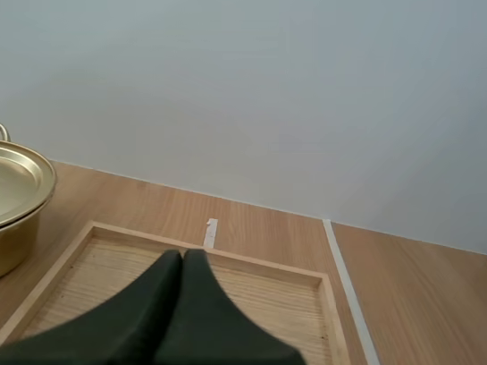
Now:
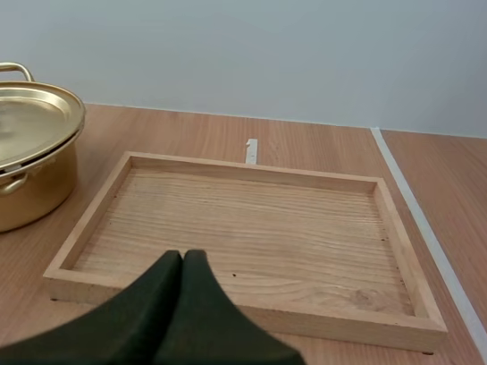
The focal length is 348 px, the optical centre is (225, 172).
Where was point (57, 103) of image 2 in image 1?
[30, 167]
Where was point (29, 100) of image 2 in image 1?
[1, 160]
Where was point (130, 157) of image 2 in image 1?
[93, 228]
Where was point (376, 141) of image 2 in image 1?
[326, 234]
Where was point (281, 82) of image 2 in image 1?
[245, 169]
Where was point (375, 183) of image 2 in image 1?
[320, 279]
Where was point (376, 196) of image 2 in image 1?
[320, 291]
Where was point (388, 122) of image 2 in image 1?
[338, 216]
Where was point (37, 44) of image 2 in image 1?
[19, 101]
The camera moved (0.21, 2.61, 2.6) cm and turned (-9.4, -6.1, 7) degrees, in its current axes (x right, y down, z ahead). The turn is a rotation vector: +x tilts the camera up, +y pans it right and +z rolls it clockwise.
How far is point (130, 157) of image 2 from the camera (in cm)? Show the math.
Match in image 1: (93, 228)
Lens distortion: small
Without the rotation = (93, 228) rotated by (9.4, 6.1, -7) degrees = (140, 182)
Disparity in y = 182 - 157 = 25 px
Pixels from centre = 182 - 172 = 10 px
Depth = (focal length × move down - pixels from centre × move ahead) / disparity = (348 × 2.61 - 10 × 2.6) / 25 = (908.28 - 26) / 25 = 882.28 / 25 = 35.3 cm
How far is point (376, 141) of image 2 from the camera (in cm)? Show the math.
Match in image 1: (326, 234)
Lens distortion: small
Without the rotation = (326, 234) rotated by (9.4, 6.1, -7) degrees = (370, 162)
Disparity in y = 162 - 141 = 21 px
Pixels from centre = 162 - 172 = -10 px
Depth = (focal length × move down - pixels from centre × move ahead) / disparity = (348 × 2.61 - (-10) × 2.6) / 21 = (908.28 - (-26)) / 21 = 934.28 / 21 = 44.5 cm
